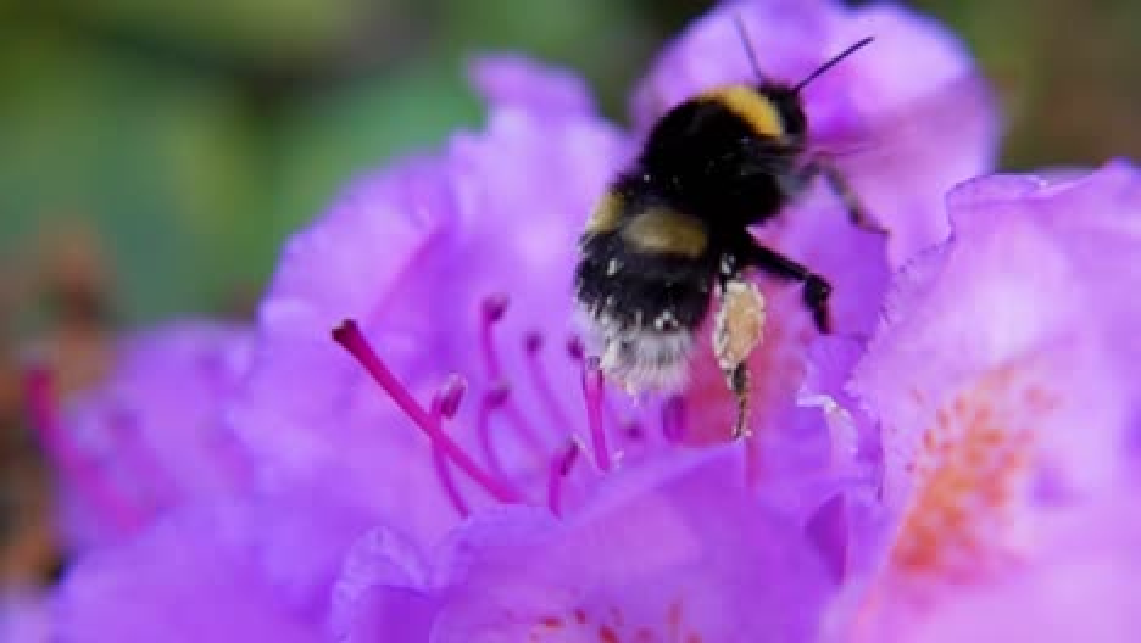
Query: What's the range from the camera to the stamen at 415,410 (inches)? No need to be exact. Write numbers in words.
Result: seven inches
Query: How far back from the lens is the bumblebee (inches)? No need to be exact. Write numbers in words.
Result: seven inches
